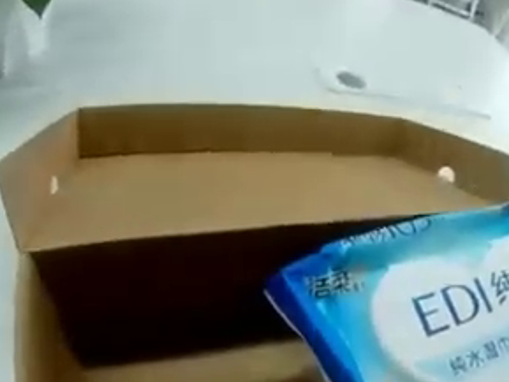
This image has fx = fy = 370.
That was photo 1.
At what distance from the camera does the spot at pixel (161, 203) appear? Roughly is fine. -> About 0.20 metres.
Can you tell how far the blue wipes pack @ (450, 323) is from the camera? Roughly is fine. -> About 0.13 metres.
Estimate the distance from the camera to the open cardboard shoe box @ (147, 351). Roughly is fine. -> About 0.21 metres.
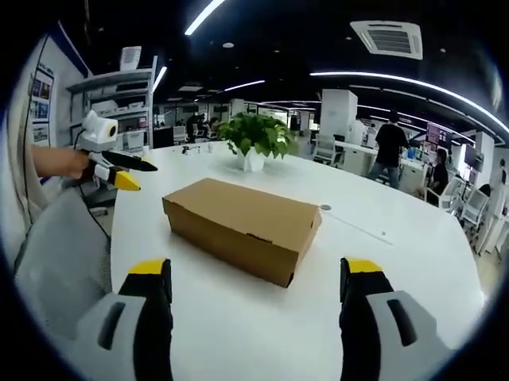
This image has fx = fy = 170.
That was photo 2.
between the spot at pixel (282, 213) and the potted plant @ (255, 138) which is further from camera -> The potted plant @ (255, 138).
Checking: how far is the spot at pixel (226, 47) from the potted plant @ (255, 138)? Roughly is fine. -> About 3.18 metres.
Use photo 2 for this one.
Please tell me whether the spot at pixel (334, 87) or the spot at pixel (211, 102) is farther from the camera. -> The spot at pixel (211, 102).
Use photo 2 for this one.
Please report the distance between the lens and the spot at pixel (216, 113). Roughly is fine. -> About 5.94 metres.
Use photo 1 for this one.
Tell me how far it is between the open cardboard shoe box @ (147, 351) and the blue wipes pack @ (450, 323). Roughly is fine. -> About 0.17 metres.
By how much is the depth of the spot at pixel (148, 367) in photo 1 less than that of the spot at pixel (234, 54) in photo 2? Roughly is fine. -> 2.68 metres.
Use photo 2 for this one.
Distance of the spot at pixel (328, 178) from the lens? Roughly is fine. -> About 0.81 metres.
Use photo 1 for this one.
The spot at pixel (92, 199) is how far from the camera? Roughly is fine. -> About 0.20 metres.
